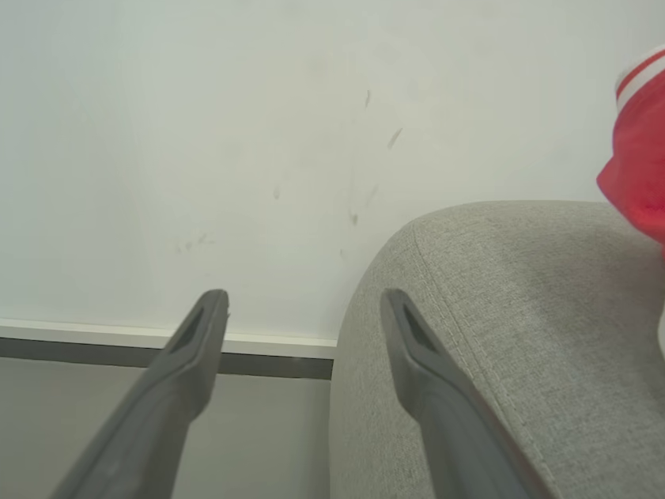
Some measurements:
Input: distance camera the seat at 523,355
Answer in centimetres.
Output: 15.1 centimetres
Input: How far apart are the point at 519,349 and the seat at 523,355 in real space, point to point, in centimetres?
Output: 0.3 centimetres
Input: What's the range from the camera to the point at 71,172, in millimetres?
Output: 417 millimetres
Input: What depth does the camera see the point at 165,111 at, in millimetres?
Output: 395 millimetres
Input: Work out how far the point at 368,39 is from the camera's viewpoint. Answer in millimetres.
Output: 376 millimetres
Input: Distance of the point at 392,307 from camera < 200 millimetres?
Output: Yes
